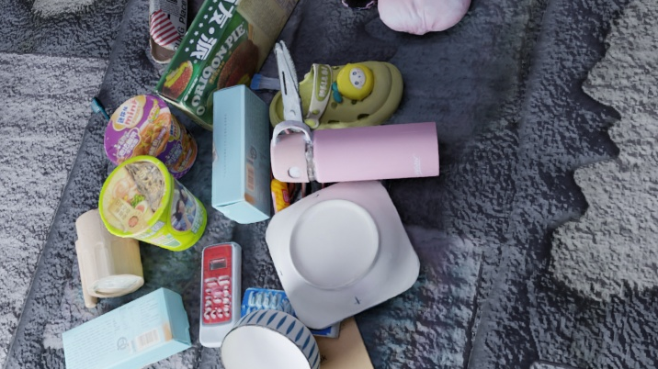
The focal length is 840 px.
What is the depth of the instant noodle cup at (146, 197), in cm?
113.0
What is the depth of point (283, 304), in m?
1.014
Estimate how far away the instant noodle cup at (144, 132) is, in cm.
119.3
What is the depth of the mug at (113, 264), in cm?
118.3
